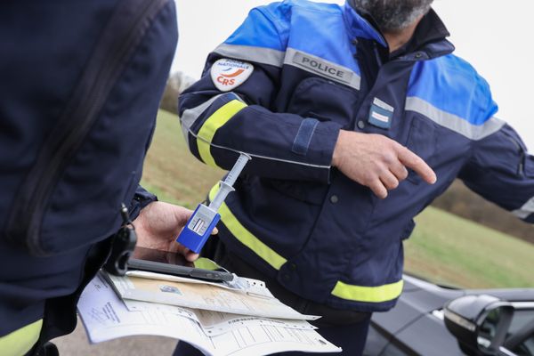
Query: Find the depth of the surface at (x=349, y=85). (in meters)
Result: 1.32m
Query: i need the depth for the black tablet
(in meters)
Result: 0.99m
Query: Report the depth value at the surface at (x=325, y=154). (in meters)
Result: 1.22m
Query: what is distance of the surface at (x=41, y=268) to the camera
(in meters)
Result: 0.79m
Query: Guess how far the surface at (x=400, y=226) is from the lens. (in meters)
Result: 1.37m
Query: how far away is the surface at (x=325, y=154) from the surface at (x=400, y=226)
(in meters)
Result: 0.24m
